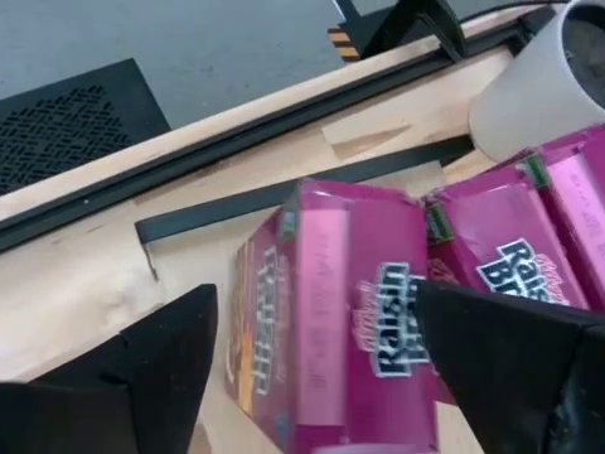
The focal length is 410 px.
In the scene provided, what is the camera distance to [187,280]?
0.695ft

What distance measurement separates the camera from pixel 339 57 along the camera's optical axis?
1517mm

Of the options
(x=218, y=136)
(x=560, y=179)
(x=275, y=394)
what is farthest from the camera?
(x=218, y=136)

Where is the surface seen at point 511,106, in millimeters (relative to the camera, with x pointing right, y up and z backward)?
(223, 129, -450)

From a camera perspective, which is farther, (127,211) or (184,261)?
(127,211)

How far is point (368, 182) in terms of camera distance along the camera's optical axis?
27.2cm

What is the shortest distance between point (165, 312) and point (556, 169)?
14.3cm

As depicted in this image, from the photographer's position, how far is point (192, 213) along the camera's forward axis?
21.3 cm

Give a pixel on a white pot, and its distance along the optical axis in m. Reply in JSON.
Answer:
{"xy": [558, 76], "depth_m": 0.389}

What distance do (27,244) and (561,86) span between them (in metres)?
0.49

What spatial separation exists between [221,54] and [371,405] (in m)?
1.44

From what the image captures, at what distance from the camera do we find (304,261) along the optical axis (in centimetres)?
10.8

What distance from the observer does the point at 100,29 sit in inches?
49.16

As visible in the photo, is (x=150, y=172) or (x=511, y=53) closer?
(x=150, y=172)

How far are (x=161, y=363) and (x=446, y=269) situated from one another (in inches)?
3.72

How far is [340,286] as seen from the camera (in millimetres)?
108

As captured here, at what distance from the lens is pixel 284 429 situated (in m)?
0.11

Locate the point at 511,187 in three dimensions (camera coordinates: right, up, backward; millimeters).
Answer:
(68, 13, -138)
